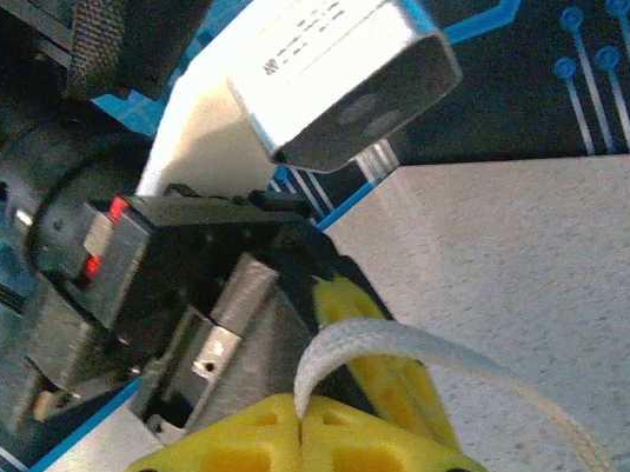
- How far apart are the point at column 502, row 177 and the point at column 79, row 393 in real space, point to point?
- Somewhere around 47.6 centimetres.
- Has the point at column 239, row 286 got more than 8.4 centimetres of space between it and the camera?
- yes
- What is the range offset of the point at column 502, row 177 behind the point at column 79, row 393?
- It's 39.0 centimetres deeper.
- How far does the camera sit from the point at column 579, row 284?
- I'd estimate 31.7 centimetres.
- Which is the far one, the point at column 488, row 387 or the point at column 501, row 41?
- The more distant is the point at column 501, row 41.
